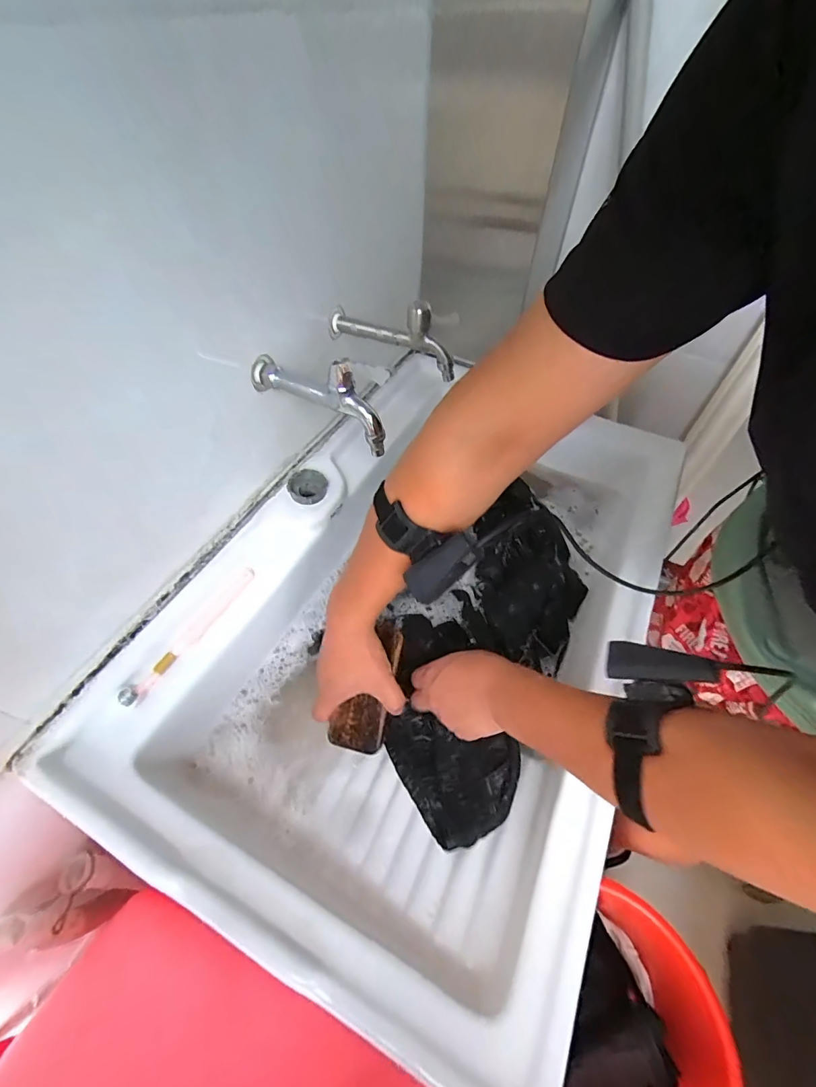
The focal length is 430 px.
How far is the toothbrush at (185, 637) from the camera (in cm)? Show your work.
Edges: (120, 705), (253, 573)
Actual span across the view ≈ 20.8 cm
Apparent span = √((253 - 120)² + (705 - 573)²) = 187 px
Distance from the camera = focal length · actual span / apparent span = 430 · 20.8 / 187 = 47.8 cm
